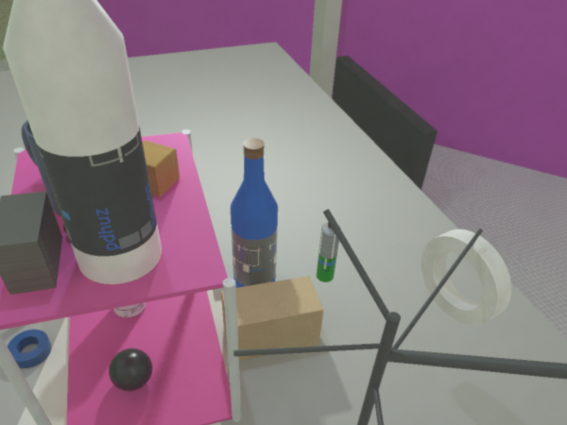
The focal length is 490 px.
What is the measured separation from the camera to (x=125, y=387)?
68.8cm

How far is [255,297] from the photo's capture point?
75.7 cm

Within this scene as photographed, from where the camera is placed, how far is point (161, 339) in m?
0.792

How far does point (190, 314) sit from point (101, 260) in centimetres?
37.0

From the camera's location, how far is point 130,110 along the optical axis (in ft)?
1.398

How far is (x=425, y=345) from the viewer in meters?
0.809

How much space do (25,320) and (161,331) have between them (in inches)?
13.81

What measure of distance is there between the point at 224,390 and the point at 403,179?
0.684 m

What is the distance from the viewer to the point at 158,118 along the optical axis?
1.363 metres

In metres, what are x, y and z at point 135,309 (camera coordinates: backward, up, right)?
(-0.814, -0.161, -0.245)

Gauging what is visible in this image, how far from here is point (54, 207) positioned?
0.586 m

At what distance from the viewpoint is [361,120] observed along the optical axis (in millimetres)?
2422

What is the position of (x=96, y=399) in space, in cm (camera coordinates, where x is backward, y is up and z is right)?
(-70.6, -27.3, -27.1)

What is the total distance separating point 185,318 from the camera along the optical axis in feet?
2.710

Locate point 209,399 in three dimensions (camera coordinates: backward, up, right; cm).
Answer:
(-71.1, -27.6, -10.9)
